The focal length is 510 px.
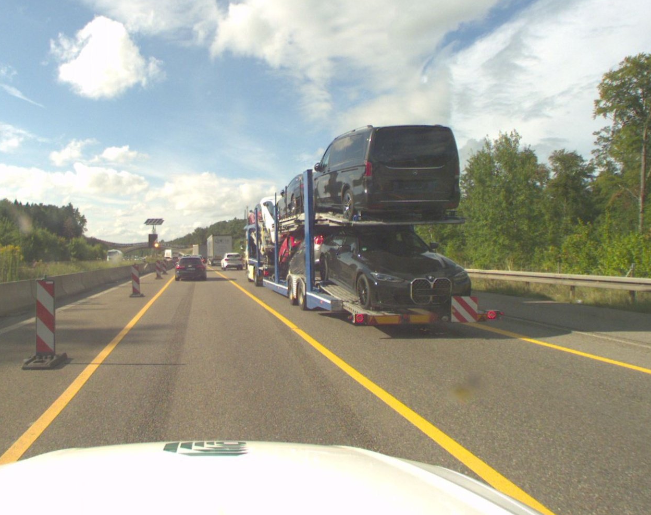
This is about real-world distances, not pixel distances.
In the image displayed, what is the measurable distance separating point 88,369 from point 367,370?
3.67 meters

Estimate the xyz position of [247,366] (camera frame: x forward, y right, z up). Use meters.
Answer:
(6.82, -1.09, -1.45)

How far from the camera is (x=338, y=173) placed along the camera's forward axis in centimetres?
1221

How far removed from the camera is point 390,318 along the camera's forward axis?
8957mm

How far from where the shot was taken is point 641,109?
243 ft

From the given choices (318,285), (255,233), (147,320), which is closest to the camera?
(147,320)

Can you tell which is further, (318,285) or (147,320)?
(318,285)

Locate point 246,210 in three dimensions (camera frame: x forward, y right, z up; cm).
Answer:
(2742, -449, 254)

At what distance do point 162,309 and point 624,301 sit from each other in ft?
36.7

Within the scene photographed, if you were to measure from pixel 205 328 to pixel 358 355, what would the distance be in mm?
3695

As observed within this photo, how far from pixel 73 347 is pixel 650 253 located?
1002 inches

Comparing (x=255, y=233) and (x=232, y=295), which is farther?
(x=255, y=233)

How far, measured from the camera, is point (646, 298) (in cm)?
1365

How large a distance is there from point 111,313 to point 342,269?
6.07 meters

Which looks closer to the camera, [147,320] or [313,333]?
[313,333]

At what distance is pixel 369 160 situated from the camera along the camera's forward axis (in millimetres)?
9357

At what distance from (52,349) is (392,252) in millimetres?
6229

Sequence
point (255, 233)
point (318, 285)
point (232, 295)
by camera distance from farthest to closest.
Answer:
point (255, 233) > point (232, 295) > point (318, 285)

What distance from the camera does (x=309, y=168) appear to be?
472 inches

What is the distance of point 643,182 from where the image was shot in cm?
7363

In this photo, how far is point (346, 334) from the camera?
9647 millimetres

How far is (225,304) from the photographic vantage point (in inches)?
583

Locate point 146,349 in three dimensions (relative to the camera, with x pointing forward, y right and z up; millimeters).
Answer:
(7731, -2905, -1484)
